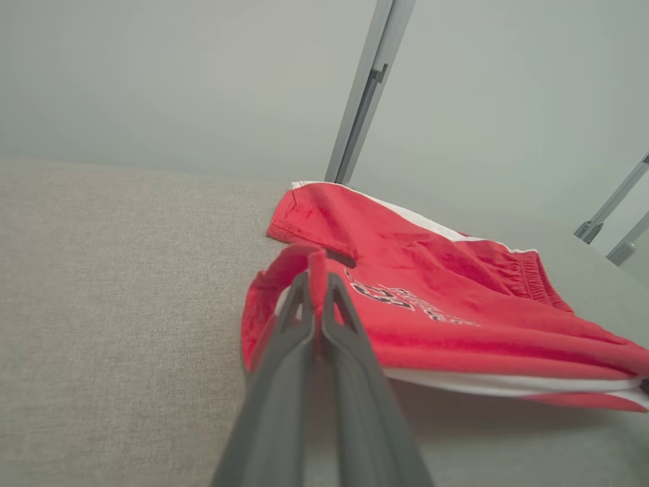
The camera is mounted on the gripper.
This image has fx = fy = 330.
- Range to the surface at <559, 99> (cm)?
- 80.8 centimeters.
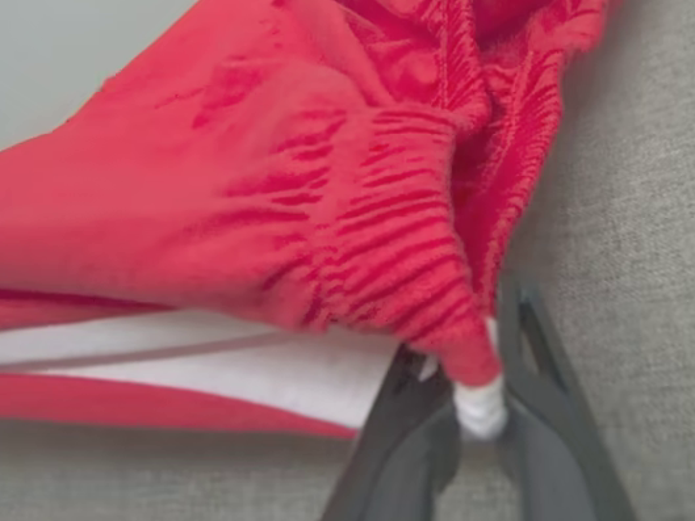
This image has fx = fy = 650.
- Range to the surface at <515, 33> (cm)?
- 16.6 centimeters.
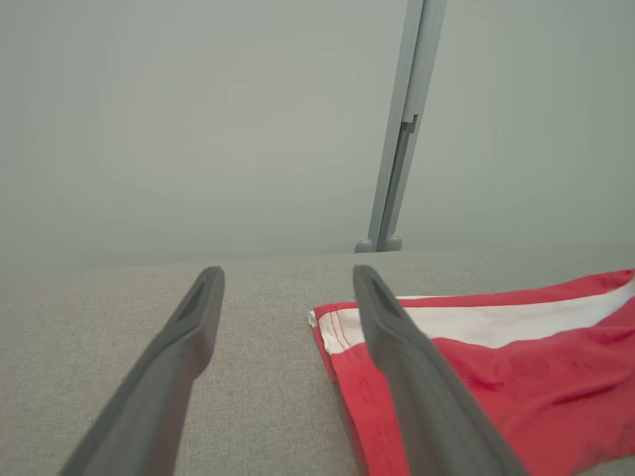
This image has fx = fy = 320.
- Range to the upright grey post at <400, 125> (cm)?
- 65.2 centimeters.
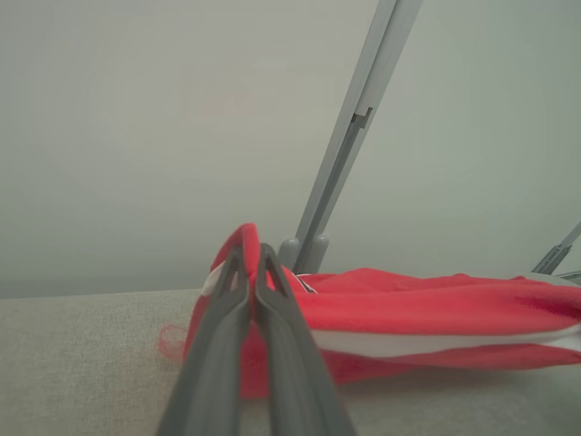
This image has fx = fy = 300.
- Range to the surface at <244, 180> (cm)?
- 48.2 centimeters.
